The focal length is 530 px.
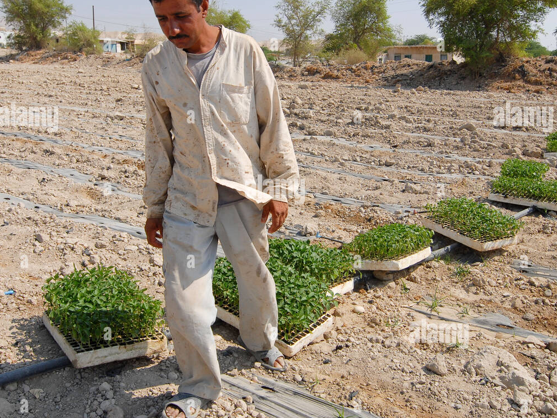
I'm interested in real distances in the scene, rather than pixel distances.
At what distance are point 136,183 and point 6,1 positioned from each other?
120 ft

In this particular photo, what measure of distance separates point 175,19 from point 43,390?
6.29 ft

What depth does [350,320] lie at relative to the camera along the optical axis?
367 centimetres

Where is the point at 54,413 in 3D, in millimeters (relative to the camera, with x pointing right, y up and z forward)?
(-1080, -986, 2524)

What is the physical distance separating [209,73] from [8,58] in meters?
35.6

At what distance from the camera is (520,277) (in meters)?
4.53

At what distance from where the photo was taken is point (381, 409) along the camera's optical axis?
8.70 ft

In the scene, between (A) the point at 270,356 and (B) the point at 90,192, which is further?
(B) the point at 90,192

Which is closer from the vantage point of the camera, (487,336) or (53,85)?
(487,336)

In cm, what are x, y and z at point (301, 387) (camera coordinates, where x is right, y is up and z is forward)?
(12, -95, 281)

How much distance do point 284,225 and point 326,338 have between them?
2.17 metres

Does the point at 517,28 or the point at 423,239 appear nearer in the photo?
the point at 423,239

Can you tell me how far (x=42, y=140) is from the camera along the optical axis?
8.36 m

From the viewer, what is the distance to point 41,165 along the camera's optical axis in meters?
6.92

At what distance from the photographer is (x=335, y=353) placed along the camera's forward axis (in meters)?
3.21

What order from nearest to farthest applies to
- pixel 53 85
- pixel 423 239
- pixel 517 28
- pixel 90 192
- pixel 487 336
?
pixel 487 336 → pixel 423 239 → pixel 90 192 → pixel 53 85 → pixel 517 28

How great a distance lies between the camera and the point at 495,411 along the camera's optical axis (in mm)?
2663

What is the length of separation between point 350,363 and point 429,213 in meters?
2.90

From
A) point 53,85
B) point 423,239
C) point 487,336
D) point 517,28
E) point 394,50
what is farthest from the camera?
point 394,50

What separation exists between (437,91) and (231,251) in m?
15.7

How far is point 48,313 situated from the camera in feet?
10.2

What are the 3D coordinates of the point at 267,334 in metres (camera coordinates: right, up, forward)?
(-0.06, -0.67, 2.83)

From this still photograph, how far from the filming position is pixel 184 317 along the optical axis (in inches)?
90.0
